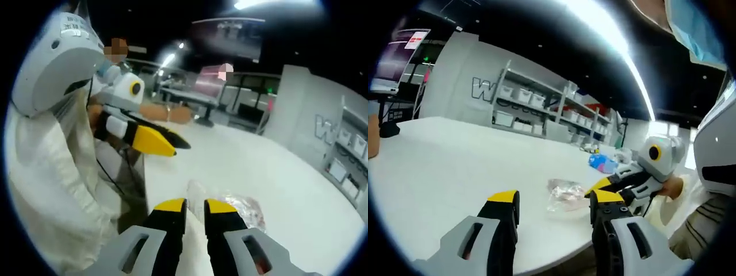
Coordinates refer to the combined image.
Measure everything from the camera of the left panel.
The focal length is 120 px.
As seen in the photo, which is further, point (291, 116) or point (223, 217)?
point (291, 116)

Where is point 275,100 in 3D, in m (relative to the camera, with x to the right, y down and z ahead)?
(2.001, -1.015, 2.275)

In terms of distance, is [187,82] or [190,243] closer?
[190,243]

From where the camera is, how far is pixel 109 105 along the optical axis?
0.143 meters

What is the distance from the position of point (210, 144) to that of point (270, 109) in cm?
279.0

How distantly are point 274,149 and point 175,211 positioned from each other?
2.714 feet

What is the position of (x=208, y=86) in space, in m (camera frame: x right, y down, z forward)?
(0.107, -0.364, 0.724)

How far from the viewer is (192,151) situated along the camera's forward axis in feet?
1.007

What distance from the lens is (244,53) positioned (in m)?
0.490

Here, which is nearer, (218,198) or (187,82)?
(218,198)

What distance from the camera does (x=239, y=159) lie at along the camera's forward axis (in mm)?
355

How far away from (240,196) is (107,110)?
10.24 inches

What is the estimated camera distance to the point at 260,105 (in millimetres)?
3103

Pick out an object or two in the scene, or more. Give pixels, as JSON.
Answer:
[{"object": "bag", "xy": [236, 206]}, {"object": "pale garment", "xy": [52, 173]}]

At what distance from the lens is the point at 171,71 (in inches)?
151.76

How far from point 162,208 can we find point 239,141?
21.37 inches

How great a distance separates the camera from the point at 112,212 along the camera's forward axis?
8.03 inches

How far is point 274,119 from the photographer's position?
231.7cm
